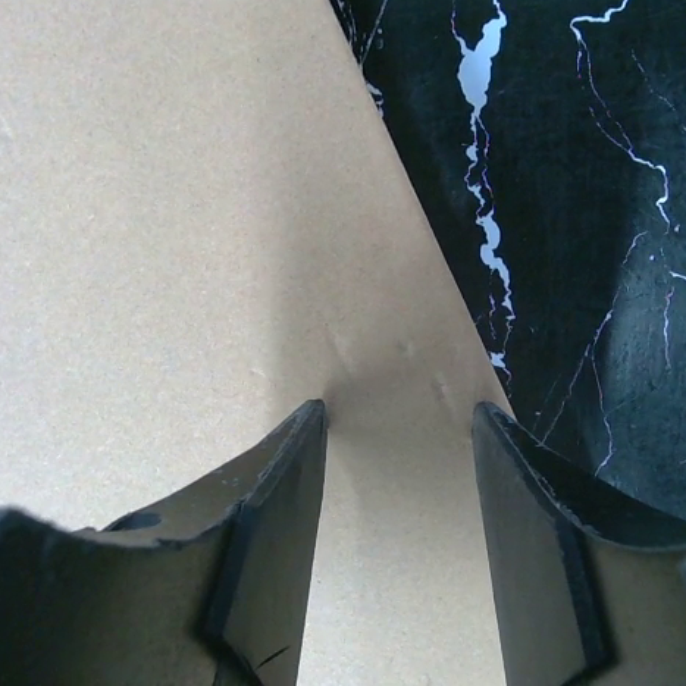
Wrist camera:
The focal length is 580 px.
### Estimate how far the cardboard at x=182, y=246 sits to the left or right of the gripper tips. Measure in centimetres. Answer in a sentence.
To line the gripper up with the cardboard at x=182, y=246, it needs to move 5.6 centimetres left.

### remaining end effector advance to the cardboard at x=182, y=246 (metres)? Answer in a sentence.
The approach depth from the fingertips to the cardboard at x=182, y=246 is about 0.033 metres.

